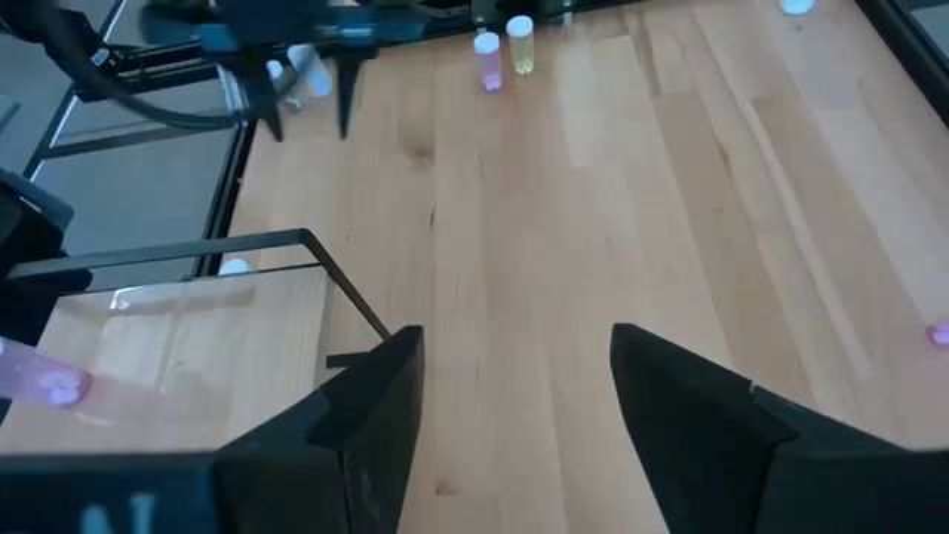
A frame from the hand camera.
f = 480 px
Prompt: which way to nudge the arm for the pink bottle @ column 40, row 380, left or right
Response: Left.

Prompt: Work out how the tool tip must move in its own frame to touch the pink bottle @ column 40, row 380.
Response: Left 25.1 cm, down 9.8 cm and forward 12.4 cm.

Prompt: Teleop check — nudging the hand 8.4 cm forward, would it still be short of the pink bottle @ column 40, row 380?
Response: Yes.

